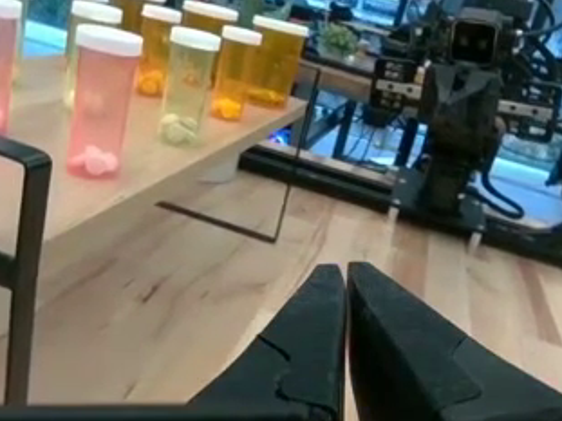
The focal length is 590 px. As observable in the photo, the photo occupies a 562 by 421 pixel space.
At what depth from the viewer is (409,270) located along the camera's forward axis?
2.016ft

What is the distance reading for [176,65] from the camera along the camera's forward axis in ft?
1.015

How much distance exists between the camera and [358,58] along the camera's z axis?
2.260 meters

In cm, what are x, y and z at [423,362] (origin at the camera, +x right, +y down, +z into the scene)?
(1.6, 1.7, 6.8)

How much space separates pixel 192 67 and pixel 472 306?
1.267 feet

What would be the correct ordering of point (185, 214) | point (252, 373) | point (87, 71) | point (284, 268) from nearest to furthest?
point (252, 373) → point (87, 71) → point (284, 268) → point (185, 214)

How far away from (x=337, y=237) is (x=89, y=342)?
1.073 feet

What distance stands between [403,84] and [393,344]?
55.9 cm

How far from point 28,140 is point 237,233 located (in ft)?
1.096

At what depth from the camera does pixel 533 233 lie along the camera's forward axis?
740 millimetres

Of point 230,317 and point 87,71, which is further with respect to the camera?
point 230,317

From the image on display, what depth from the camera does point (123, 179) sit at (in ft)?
0.851

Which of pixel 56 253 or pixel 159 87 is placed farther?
pixel 159 87

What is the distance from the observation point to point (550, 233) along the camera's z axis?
0.731 m

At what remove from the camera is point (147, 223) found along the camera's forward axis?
57.3 cm

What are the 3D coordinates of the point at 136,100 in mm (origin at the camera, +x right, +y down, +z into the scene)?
(-98, -75, 396)

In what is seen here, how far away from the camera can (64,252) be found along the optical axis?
0.663 feet

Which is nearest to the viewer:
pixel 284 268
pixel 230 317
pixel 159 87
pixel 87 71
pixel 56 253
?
pixel 56 253

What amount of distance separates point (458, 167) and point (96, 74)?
0.577 metres

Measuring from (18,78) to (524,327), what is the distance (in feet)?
1.571

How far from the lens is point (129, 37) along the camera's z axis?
24.2cm

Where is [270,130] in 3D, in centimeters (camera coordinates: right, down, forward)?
(-0.8, -6.0, 43.7)

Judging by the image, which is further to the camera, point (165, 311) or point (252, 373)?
point (165, 311)
